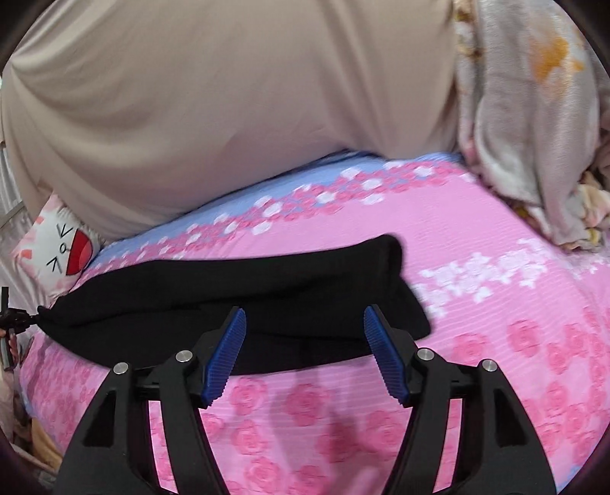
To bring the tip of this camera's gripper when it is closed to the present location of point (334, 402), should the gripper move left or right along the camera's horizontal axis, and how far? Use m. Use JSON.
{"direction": "right", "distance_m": 0.023}

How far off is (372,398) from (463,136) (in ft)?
1.392

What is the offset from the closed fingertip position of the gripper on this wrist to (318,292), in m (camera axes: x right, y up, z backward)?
(0.014, -0.007, -0.104)

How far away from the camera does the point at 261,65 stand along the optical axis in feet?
0.995

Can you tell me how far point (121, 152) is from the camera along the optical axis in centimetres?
42.0

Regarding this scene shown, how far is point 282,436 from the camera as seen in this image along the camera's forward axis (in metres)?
0.139

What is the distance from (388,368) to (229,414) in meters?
0.167

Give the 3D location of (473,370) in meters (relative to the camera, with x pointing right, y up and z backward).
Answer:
(0.065, -0.047, -0.064)

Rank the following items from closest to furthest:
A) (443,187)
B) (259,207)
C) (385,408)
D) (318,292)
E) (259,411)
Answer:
1. (385,408)
2. (259,411)
3. (318,292)
4. (443,187)
5. (259,207)

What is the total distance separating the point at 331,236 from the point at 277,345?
18.4cm

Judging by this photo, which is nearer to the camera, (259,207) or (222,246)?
(222,246)

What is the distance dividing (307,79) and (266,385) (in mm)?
433

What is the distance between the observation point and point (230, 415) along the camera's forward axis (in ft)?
0.543

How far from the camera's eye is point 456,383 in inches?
2.38

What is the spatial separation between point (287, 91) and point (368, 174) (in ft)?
0.707

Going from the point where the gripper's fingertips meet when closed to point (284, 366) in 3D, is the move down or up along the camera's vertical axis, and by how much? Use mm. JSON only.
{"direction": "down", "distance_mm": 67}

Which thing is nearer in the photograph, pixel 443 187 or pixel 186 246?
pixel 443 187

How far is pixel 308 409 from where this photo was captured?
6.01 inches

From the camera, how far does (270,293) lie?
0.247 meters

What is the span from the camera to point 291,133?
1.389 feet

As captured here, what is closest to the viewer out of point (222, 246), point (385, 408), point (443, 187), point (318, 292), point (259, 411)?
point (385, 408)

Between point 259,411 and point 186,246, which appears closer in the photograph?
point 259,411

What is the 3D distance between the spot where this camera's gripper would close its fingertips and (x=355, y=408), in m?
0.091

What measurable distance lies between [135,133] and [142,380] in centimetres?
57.2

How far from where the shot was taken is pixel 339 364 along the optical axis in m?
0.176

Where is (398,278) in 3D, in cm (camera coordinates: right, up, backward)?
(9.0, -2.8, -21.1)

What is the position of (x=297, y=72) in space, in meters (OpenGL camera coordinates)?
(-0.010, 0.294, -0.312)
